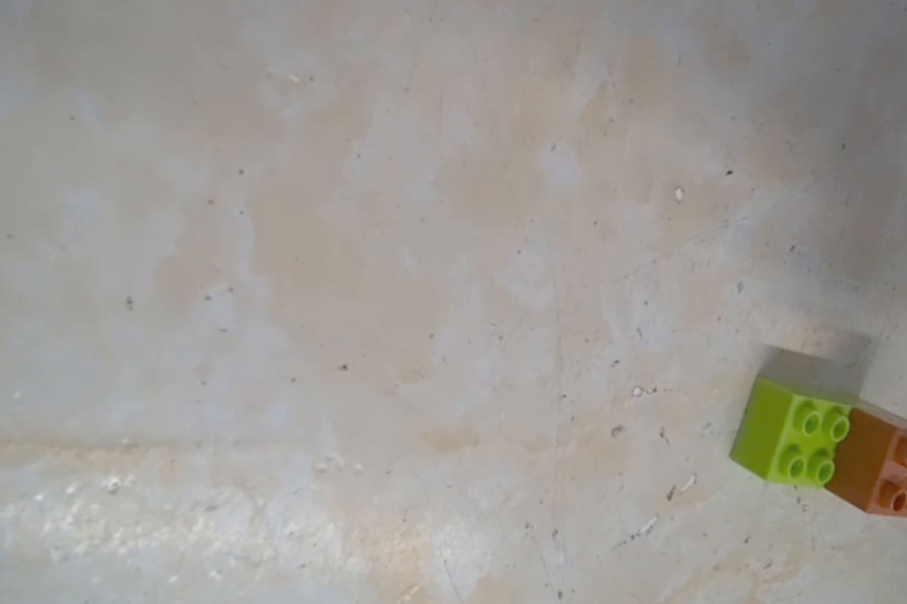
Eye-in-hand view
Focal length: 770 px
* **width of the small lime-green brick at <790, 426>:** 3.6 cm.
